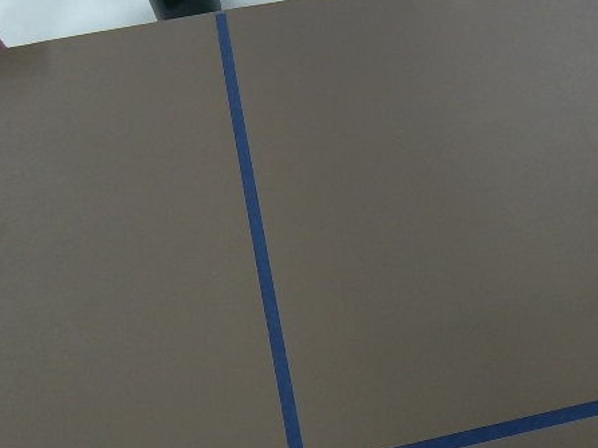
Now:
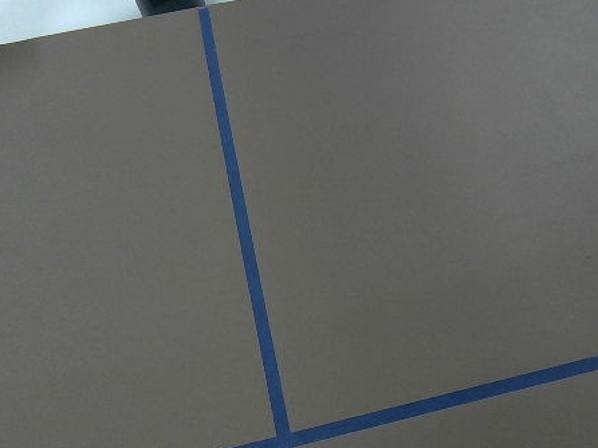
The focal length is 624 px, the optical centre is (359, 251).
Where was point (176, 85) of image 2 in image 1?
[191, 95]
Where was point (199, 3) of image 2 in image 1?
[215, 6]
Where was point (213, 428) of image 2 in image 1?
out of view
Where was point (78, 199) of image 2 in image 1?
[89, 214]
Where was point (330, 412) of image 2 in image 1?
[348, 446]
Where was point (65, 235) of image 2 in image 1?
[75, 252]
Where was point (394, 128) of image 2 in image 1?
[418, 145]
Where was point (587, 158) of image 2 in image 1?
out of view
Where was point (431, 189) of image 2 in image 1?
[455, 212]
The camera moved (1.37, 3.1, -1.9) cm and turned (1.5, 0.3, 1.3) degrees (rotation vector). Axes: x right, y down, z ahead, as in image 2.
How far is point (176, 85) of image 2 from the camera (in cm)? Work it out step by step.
Match in image 1: (191, 95)
Lens distortion: small
Without the rotation = (191, 95) rotated by (-1.5, -0.3, -1.3) degrees = (185, 116)
Shift in y = 116 - 85 = 31 px
Pixels from centre = 116 - 251 = -135 px
Depth = (focal length * move down - pixels from centre * move ahead) / shift = (624 * 3.1 - (-135) * (-1.9)) / 31 = (1934.4 - 256.5) / 31 = 1677.9 / 31 = 54.1 cm
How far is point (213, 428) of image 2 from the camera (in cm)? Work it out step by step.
Match in image 1: out of view, so can't triangulate
Estimated depth ≈ 44.2 cm
